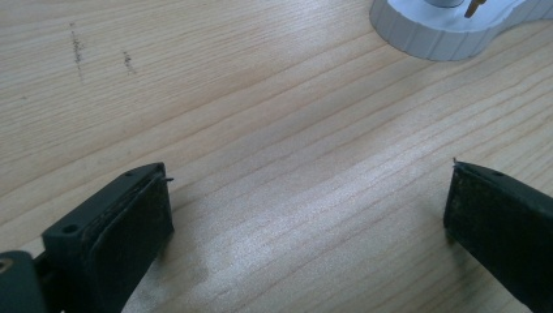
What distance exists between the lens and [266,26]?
140mm

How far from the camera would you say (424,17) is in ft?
0.394

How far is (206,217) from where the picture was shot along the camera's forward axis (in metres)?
0.097

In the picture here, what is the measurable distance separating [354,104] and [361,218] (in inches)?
1.88

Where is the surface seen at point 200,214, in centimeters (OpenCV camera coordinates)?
(-2.6, 2.0, 9.8)

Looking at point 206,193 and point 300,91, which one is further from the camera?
point 300,91

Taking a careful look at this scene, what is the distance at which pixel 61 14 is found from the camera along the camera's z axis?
145 millimetres

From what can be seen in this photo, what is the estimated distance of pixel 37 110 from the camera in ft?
0.388

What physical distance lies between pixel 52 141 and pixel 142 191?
7.1 cm

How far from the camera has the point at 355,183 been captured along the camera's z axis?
0.102 m

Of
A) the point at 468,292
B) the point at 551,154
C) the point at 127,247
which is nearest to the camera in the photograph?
the point at 127,247

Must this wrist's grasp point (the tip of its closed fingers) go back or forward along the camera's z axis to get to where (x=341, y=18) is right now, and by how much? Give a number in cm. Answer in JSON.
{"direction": "forward", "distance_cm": 2.8}

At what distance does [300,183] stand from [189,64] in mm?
76

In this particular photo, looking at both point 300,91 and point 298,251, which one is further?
point 300,91

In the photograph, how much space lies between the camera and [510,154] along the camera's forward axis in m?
0.107

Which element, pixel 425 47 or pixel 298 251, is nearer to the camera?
pixel 298 251

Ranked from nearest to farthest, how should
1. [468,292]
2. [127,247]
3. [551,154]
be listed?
[127,247] → [468,292] → [551,154]

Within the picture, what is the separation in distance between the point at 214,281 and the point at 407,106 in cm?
10.0

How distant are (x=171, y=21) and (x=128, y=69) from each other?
0.115ft

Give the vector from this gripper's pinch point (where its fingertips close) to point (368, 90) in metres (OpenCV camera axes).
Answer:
(0.030, -0.036, 0.008)

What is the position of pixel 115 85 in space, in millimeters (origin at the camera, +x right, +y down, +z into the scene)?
(-71, -31, 124)

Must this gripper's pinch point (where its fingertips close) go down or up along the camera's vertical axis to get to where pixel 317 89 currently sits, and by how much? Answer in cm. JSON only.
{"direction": "up", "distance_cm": 3.6}

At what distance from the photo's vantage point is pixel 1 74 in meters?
0.127

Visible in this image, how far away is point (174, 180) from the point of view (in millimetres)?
104

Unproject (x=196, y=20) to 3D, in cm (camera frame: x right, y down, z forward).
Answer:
(-4.1, -6.9, 14.2)

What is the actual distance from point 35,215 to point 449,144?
15.4 cm

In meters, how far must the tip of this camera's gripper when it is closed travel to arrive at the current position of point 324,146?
0.015
